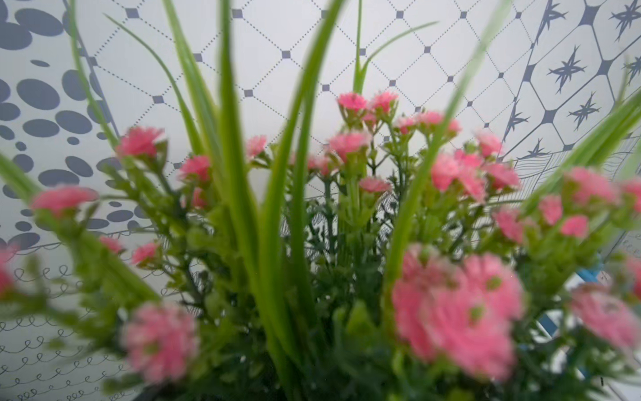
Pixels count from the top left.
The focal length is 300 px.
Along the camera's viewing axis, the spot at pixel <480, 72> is 31.4 centimeters out.
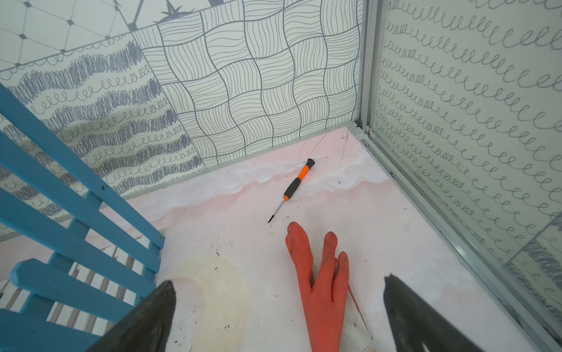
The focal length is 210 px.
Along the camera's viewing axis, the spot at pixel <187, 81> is 37.7 centimeters out.
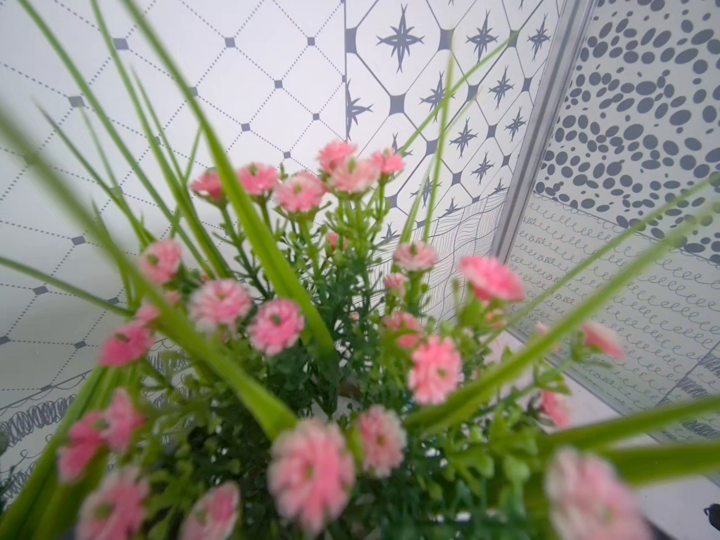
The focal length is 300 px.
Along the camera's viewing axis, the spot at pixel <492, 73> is 40.1 centimeters out.
